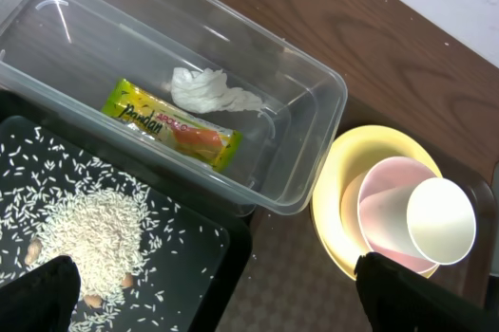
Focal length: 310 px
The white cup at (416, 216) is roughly 65 millimeters across.
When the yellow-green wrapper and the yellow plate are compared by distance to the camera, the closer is the yellow-green wrapper.
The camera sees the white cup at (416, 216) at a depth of 273 millimeters.
